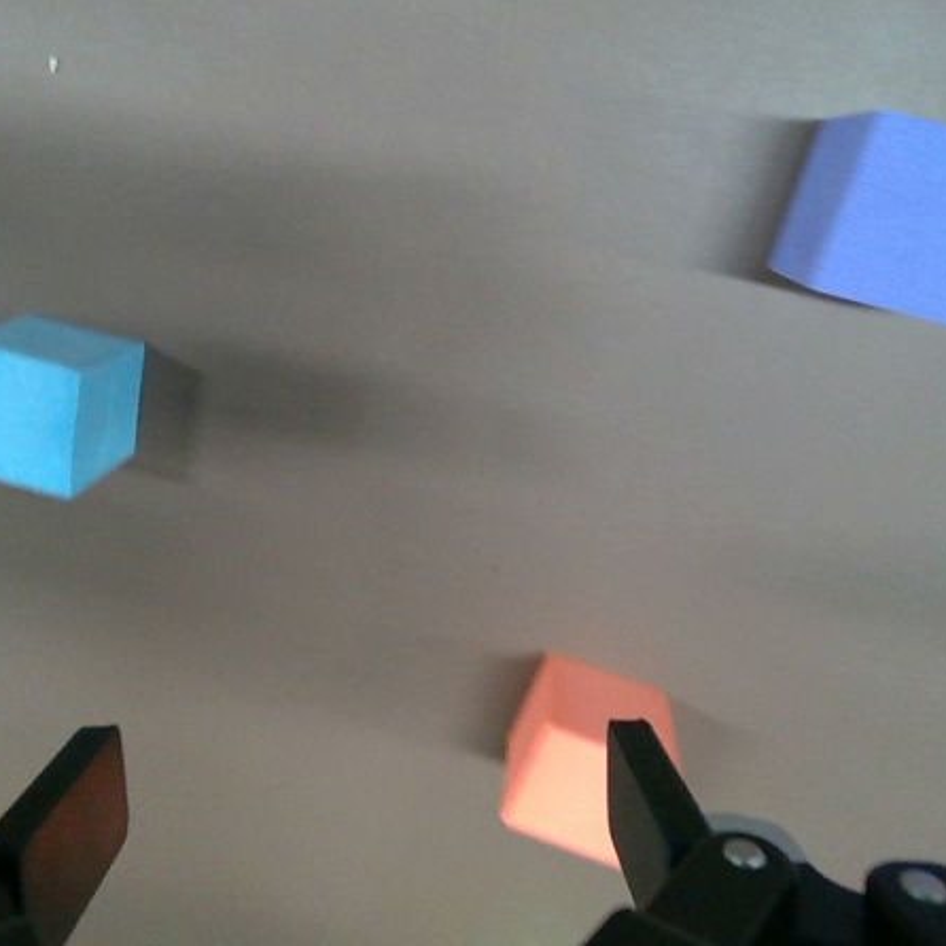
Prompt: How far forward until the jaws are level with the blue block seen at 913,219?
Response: 12.0 centimetres ahead.

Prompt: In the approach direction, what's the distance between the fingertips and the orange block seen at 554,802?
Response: 19.1 centimetres ahead.

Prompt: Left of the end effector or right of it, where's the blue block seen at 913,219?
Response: Should be right.

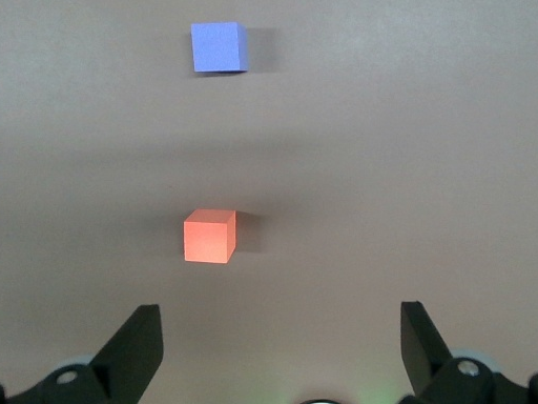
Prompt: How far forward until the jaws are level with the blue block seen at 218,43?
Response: 38.0 centimetres ahead.

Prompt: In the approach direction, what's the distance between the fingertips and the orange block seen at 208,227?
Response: 40.4 centimetres ahead.

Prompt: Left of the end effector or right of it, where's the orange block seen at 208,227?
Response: Should be left.

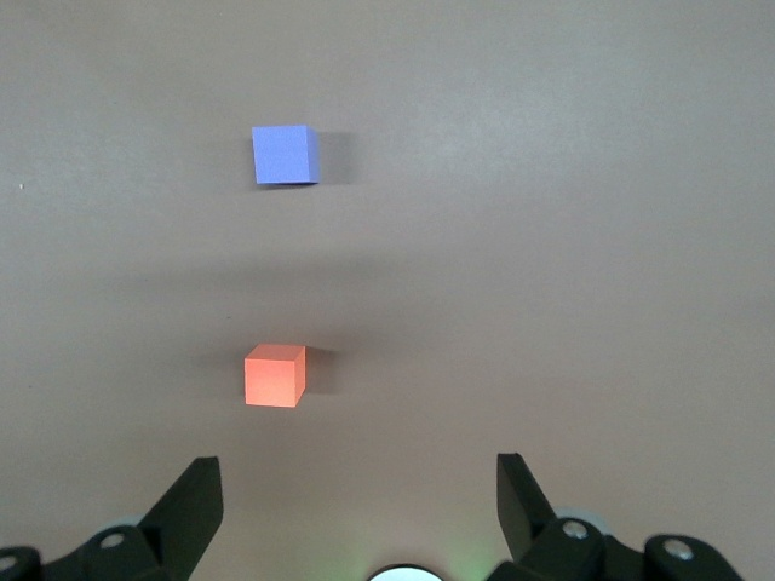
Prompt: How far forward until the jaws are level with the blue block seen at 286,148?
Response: 36.9 centimetres ahead.

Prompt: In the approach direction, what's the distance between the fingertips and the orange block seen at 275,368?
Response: 39.7 centimetres ahead.

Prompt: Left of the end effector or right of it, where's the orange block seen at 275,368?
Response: Should be left.

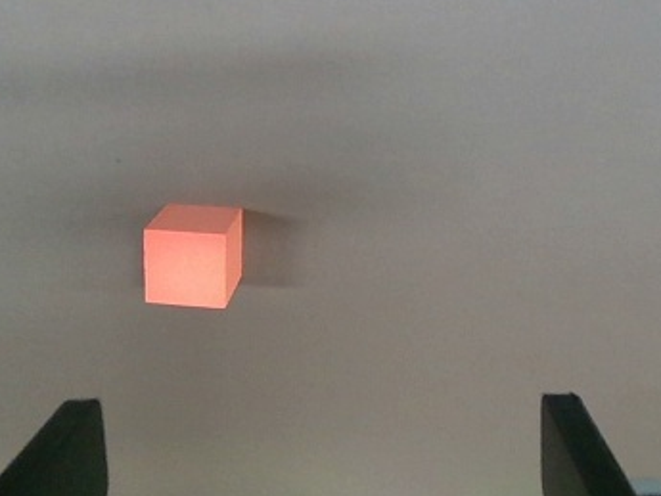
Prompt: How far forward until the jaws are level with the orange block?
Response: 38.1 centimetres ahead.

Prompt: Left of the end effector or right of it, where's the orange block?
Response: Should be left.

